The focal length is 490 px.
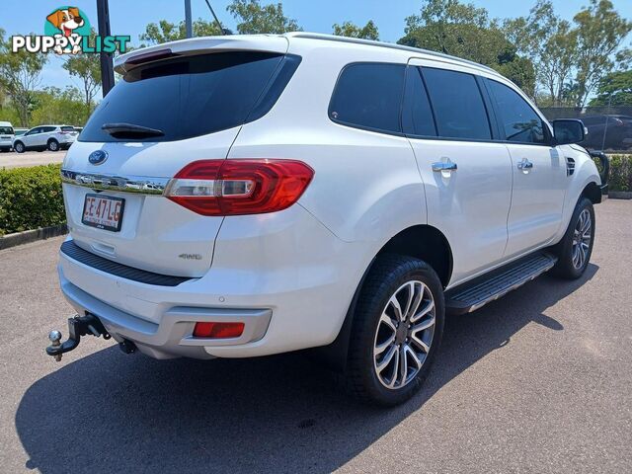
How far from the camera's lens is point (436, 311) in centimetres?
295

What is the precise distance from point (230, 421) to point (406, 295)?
1185 mm

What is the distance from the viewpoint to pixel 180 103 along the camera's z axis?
2383 mm

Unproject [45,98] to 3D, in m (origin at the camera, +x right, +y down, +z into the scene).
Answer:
(-27.68, -14.22, 50.09)

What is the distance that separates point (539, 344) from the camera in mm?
3578

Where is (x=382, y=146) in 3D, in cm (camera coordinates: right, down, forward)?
(35, -47, 254)

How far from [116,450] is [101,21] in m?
8.08

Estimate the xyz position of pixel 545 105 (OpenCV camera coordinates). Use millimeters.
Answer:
(19026, -10924, 40500)

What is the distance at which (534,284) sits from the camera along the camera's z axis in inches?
197

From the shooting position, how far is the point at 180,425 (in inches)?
104

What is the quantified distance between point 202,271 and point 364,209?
0.81m

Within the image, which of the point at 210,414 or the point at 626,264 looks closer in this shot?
the point at 210,414

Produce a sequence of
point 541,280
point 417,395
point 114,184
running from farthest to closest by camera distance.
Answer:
point 541,280 > point 417,395 > point 114,184

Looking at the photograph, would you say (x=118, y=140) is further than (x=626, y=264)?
No

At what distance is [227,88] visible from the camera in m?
2.28

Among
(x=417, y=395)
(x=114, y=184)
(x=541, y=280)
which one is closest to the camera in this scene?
(x=114, y=184)

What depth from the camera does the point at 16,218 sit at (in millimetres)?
6539

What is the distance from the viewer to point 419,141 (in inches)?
111

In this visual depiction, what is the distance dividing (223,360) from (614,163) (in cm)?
1164

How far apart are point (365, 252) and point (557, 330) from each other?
2301 millimetres

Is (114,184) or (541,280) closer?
(114,184)

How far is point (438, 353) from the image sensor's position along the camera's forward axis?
11.3ft

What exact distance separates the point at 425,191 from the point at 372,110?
0.53 m
